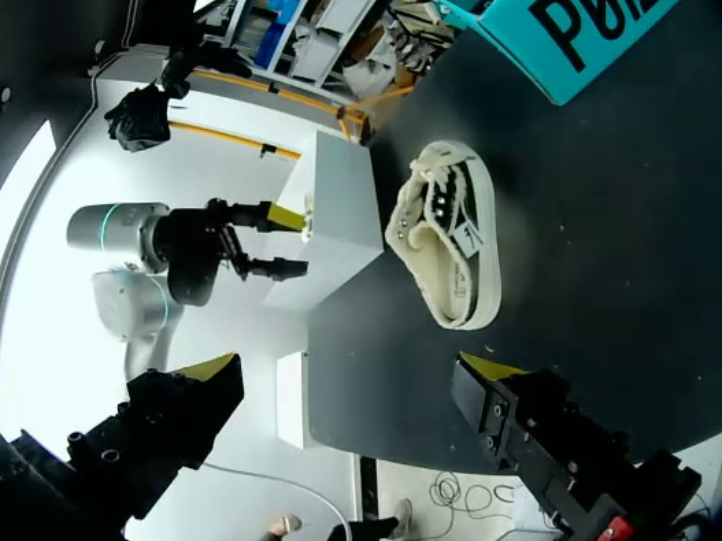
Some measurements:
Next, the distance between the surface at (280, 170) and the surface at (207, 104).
842 mm
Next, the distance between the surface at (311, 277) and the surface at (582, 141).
542 mm
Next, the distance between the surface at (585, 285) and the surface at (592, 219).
63 mm
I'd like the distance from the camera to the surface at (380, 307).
513 mm
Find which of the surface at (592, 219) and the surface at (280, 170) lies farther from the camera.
the surface at (280, 170)
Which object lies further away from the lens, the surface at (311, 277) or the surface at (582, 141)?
the surface at (311, 277)
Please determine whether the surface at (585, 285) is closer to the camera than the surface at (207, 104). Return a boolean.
true
